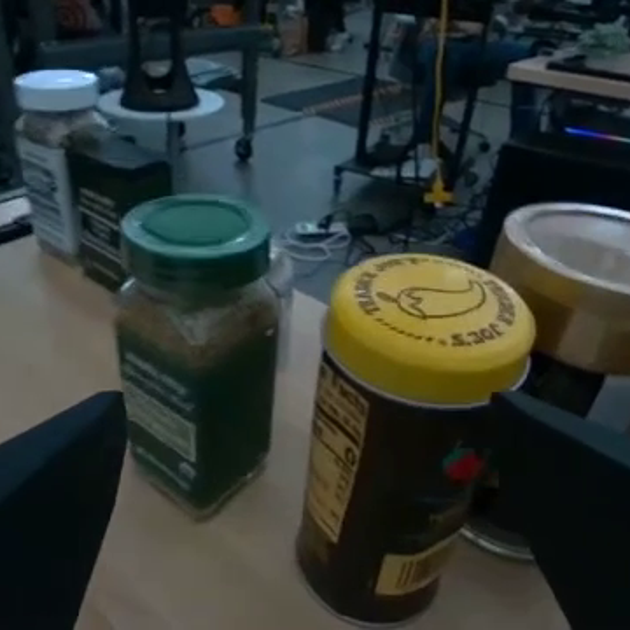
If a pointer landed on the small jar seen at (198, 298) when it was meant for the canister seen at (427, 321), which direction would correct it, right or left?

right

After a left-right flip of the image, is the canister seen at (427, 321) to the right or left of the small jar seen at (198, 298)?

left

